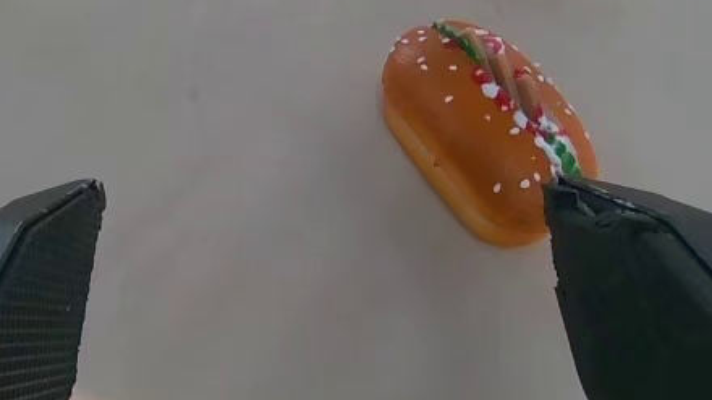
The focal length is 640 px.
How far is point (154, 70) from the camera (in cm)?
23.0
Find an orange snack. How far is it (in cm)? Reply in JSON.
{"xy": [486, 141], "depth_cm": 18.4}
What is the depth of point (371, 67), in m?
0.238
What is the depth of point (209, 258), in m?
0.186
